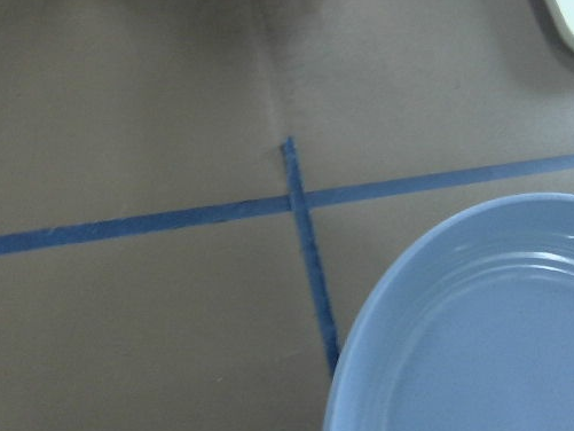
Of the spot at pixel (390, 410) and the spot at pixel (20, 258), which has the smaller depth?
a) the spot at pixel (390, 410)
b) the spot at pixel (20, 258)

a

Could you figure out which of the spot at pixel (469, 33) and the spot at pixel (311, 282) is farther away?
a) the spot at pixel (311, 282)
b) the spot at pixel (469, 33)

b

How far away from the viewer does the spot at pixel (296, 87) sit?
a) 738 mm
b) 1557 mm
c) 3282 mm
d) 350 mm

d

Depth to the spot at pixel (352, 20), please.
a) 184 mm
b) 383 mm

b

Check whether the distance from the camera to the spot at pixel (109, 249) exceeds 420 mm.
a) Yes
b) No

b

Please estimate how far the spot at pixel (296, 87) lies from the spot at pixel (109, 249).
a) 73 mm
b) 751 mm
c) 158 mm
d) 345 mm

c

